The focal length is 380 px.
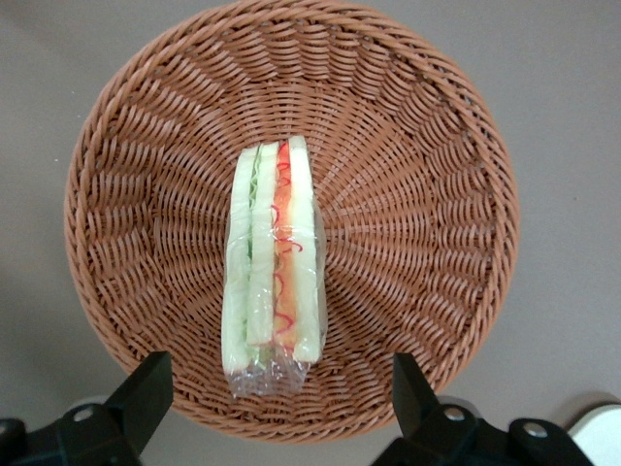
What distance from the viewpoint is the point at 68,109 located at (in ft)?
0.93

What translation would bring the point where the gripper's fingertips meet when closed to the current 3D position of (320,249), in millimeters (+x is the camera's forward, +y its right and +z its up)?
(50, 16, 46)

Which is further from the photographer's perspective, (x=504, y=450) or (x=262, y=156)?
(x=262, y=156)

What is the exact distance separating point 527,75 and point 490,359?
0.23 metres

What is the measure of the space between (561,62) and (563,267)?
15.6 cm

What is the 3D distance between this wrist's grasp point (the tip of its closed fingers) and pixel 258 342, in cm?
2.0

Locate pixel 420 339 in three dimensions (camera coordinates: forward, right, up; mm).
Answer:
(276, 79, -74)

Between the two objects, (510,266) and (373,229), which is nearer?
(510,266)

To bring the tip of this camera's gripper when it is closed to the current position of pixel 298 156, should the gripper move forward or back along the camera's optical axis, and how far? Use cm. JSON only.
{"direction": "forward", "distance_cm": 6.1}

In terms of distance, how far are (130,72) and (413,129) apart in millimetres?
187

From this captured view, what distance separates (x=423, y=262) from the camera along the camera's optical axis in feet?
0.94

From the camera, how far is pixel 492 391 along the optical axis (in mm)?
320

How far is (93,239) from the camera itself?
0.823 ft

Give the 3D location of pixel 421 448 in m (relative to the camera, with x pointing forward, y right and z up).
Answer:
(0.085, 0.025, -0.048)

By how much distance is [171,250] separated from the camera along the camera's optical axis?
28.5cm

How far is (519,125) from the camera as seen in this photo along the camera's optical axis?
283 mm

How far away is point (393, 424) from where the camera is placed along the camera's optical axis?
0.33m

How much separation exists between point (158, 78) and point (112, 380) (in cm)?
24.9

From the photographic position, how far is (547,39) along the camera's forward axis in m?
0.27

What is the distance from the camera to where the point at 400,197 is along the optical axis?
0.28 m

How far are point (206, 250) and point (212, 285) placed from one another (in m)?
0.03

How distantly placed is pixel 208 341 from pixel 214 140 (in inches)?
6.08

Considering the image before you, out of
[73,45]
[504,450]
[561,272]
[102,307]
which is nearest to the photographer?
[504,450]

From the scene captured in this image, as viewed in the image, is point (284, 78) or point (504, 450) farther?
point (284, 78)

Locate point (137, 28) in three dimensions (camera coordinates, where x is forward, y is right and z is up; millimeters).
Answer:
(273, -128, 153)

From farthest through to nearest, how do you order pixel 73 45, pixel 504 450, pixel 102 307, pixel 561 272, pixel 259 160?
1. pixel 561 272
2. pixel 73 45
3. pixel 102 307
4. pixel 259 160
5. pixel 504 450

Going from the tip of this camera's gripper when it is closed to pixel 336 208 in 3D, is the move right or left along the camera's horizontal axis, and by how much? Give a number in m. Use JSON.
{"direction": "right", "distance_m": 0.029}
